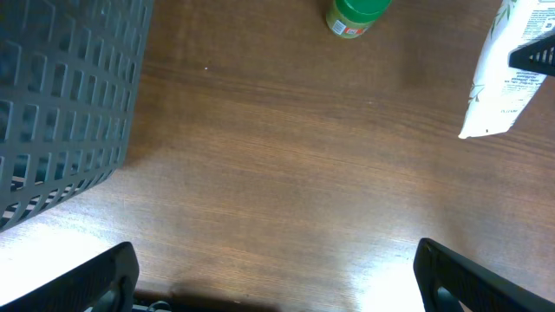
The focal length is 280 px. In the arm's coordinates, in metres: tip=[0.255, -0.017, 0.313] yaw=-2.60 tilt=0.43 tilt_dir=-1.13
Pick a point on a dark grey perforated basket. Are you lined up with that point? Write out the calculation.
Dark grey perforated basket: at (72, 40)
Going straight down, the gripper lands at: (268, 173)
Error right in the image ~ -0.162 m
Error up in the image ~ 0.124 m
Image right, in the arm's axes = (cos(yaw), sin(yaw)) = (cos(-2.60), sin(-2.60)) = (-0.857, -0.516)
Image up, in the arm's axes = (-sin(yaw), cos(yaw)) = (0.516, -0.857)
Move = error right * image right + error up * image up = -0.162 * (-0.857, -0.516) + 0.124 * (0.516, -0.857) = (0.203, -0.023) m
New position = tip + move = (0.255, -0.017) + (0.203, -0.023) = (0.458, -0.040) m
Length of the move = sqrt(0.203**2 + (-0.023)**2) = 0.204 m
Lined up (within 0.02 m)? 0.204 >= 0.02, so no
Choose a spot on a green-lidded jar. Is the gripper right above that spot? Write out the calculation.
Green-lidded jar: at (353, 14)
Going straight down, the gripper lands at: (268, 173)
Error right in the image ~ 0.102 m
Error up in the image ~ 0.204 m
Image right, in the arm's axes = (cos(yaw), sin(yaw)) = (cos(-2.60), sin(-2.60)) = (-0.857, -0.516)
Image up, in the arm's axes = (-sin(yaw), cos(yaw)) = (0.516, -0.857)
Move = error right * image right + error up * image up = 0.102 * (-0.857, -0.516) + 0.204 * (0.516, -0.857) = (0.018, -0.227) m
New position = tip + move = (0.255, -0.017) + (0.018, -0.227) = (0.273, -0.244) m
Length of the move = sqrt(0.018**2 + (-0.227)**2) = 0.228 m
Lined up (within 0.02 m)? 0.228 >= 0.02, so no
